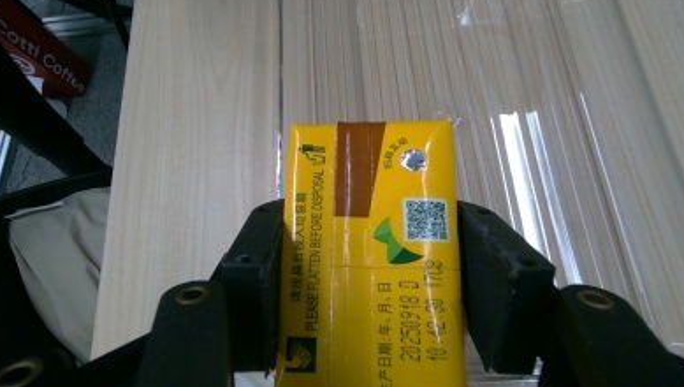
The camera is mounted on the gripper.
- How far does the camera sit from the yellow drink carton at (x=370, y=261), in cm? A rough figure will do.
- around 7 cm
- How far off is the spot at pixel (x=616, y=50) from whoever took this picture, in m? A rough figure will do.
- around 0.22 m
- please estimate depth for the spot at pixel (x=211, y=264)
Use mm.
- around 204 mm
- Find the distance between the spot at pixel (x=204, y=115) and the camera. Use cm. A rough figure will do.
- around 24 cm
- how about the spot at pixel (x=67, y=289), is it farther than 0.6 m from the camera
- no
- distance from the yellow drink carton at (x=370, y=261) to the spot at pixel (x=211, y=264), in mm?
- around 153 mm
